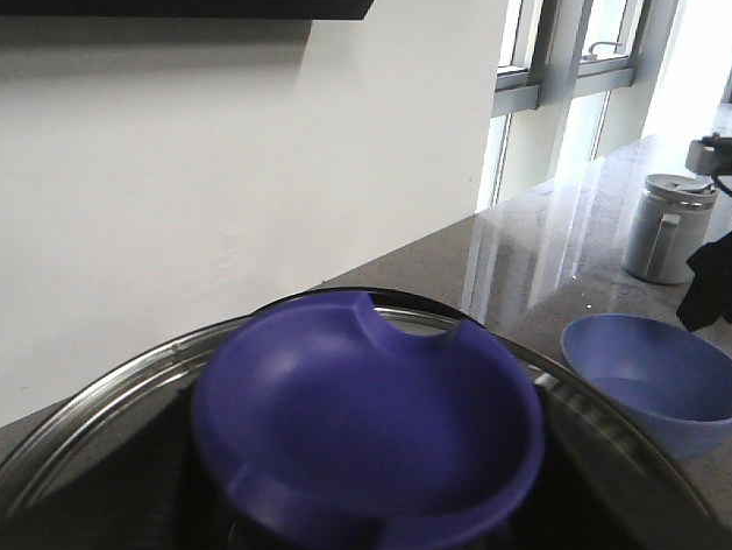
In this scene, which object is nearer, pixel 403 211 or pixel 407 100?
pixel 407 100

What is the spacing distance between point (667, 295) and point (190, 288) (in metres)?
0.562

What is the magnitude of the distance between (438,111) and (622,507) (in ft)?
2.249

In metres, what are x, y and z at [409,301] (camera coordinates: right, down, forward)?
(0.015, 0.009, 0.200)

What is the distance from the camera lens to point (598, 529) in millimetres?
88

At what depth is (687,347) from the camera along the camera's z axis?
50.6cm

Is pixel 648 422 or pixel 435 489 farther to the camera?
pixel 648 422

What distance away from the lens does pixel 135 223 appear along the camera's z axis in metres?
0.461

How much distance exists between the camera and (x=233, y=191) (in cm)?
52.3

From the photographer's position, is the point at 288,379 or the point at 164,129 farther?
the point at 164,129

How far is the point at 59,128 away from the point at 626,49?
2095mm

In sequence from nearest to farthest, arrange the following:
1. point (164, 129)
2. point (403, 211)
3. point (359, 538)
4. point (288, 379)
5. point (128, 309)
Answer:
point (359, 538)
point (288, 379)
point (164, 129)
point (128, 309)
point (403, 211)

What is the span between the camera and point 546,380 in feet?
0.572

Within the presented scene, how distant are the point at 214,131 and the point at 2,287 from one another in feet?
0.645

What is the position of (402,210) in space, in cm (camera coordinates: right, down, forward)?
(4.7, -8.5, 74.5)

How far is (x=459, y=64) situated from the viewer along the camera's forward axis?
715 mm

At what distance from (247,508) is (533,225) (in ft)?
2.779

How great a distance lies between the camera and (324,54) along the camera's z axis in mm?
542

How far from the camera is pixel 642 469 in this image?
82 mm

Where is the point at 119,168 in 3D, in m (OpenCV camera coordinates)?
(-0.186, -0.080, 0.433)

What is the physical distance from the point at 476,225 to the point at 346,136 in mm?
322

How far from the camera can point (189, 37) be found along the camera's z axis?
43.4 cm

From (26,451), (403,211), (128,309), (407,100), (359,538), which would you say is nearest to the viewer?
(359,538)
